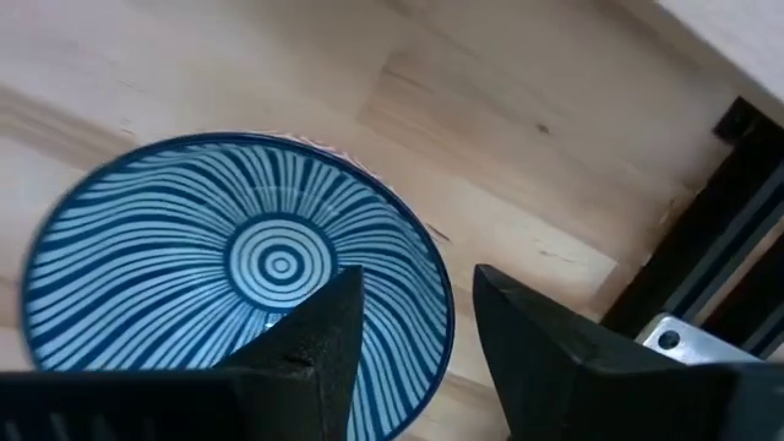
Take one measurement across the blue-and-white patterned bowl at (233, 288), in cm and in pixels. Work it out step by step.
True size ≈ 14.4 cm
Edges: (42, 226), (455, 321)
Apparent size = sqrt((455 - 42)^2 + (321 - 226)^2) = 424 px
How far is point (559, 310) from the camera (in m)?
0.078
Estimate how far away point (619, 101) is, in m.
0.162
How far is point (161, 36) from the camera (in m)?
0.141
